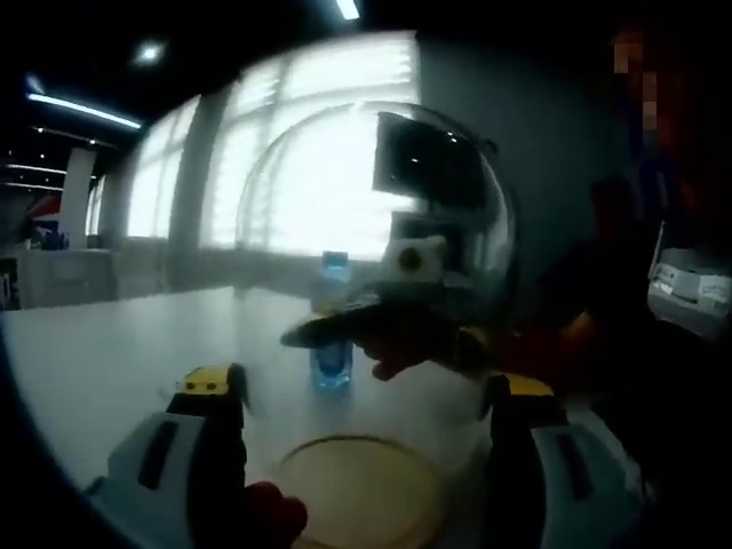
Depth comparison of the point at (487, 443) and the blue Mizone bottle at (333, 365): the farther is the blue Mizone bottle at (333, 365).
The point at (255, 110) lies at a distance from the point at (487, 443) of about 91 in.
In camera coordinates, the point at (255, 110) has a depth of 61 in.
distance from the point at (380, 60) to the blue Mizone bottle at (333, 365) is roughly 76 in
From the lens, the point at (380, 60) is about 51 in away.
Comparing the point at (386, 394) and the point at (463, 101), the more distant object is the point at (463, 101).
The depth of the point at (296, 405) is 12 in.
